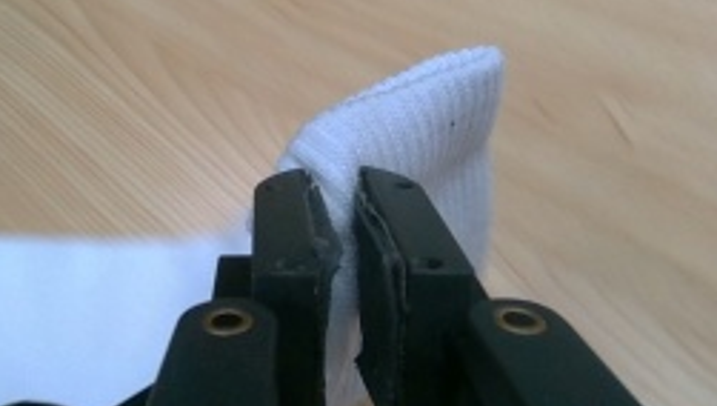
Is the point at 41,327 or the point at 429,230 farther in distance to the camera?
the point at 41,327

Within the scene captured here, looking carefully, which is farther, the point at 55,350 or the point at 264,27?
the point at 264,27

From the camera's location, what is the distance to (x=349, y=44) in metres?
0.246

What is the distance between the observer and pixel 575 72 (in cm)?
22.7

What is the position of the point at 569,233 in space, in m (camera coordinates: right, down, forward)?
(0.063, 0.009, 0.198)

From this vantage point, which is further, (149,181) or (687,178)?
(149,181)

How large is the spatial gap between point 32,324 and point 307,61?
0.140 meters

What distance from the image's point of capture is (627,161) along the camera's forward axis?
0.683 feet

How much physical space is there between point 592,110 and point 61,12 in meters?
0.236

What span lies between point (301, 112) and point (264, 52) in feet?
0.119

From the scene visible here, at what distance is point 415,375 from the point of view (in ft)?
0.259

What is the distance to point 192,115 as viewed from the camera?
9.37 inches

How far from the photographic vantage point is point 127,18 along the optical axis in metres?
0.270

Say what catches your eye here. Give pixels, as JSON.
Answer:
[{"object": "ribbed cuff", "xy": [432, 135]}]

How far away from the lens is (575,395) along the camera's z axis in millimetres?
63

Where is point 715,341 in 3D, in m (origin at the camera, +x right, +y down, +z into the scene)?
(0.094, 0.037, 0.179)

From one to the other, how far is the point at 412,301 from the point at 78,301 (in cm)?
16.1

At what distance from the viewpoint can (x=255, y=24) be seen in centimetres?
25.8
